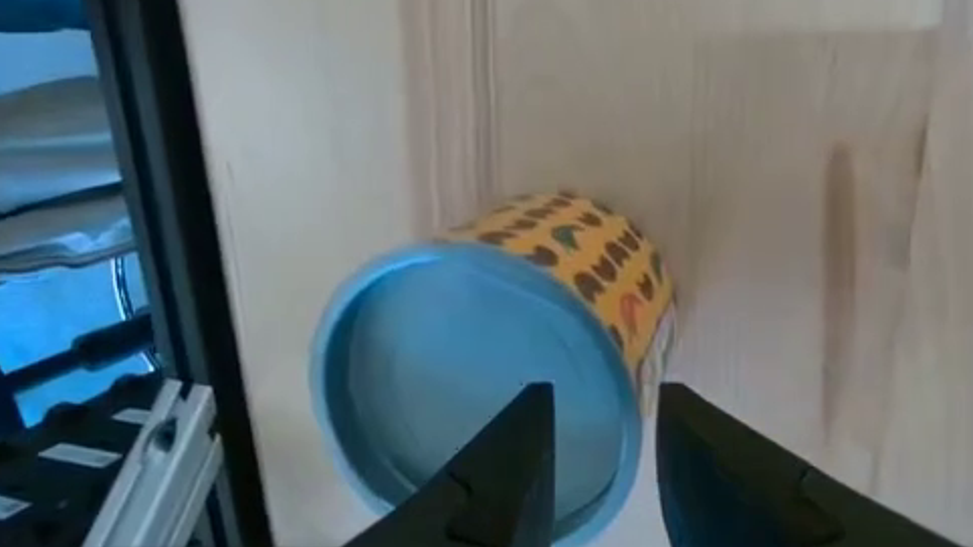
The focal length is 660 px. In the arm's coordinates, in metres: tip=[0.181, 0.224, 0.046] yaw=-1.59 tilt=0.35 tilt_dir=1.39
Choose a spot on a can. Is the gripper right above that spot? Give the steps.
Can: at (499, 307)
Where the gripper would land: (623, 396)
Error right in the image ≈ -0.024 m
Error up in the image ≈ 0.013 m
Image right, in the arm's axes = (cos(yaw), sin(yaw)) = (cos(-1.59), sin(-1.59)) = (-0.019, -1.000)
Image up, in the arm's axes = (-sin(yaw), cos(yaw)) = (1.000, -0.019)
Move = error right * image right + error up * image up = -0.024 * (-0.019, -1.000) + 0.013 * (1.000, -0.019) = (0.013, 0.024) m
Goal = tip + move = (0.181, 0.224) + (0.013, 0.024) = (0.194, 0.248) m
Length of the move = sqrt(0.013^2 + 0.024^2) = 0.027 m
Lined up (within 0.02 m)? 0.027 >= 0.02, so no
